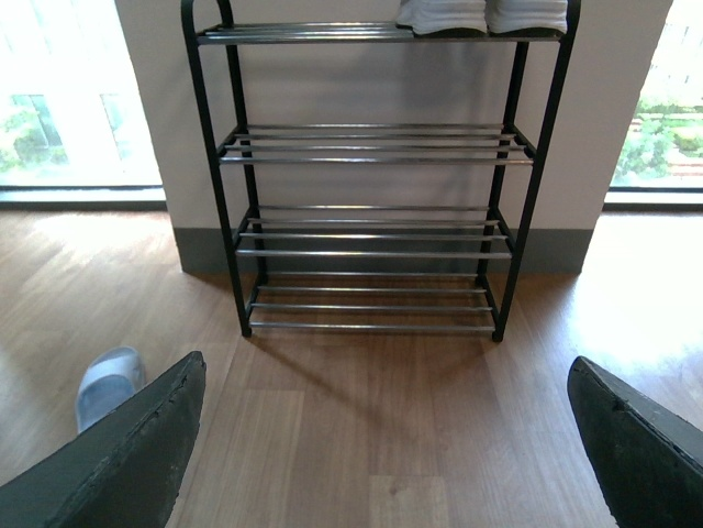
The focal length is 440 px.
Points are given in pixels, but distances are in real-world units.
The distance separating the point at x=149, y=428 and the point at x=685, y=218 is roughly 160.7 centimeters.
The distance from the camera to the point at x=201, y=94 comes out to 60.2 centimeters.
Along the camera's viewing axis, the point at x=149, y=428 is 7.5 centimeters out.
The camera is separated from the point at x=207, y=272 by 106.4 centimeters.
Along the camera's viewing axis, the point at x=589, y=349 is 82.4 centimeters out.
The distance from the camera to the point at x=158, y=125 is 87.4 centimeters.
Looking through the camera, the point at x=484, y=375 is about 77.5 centimeters away.
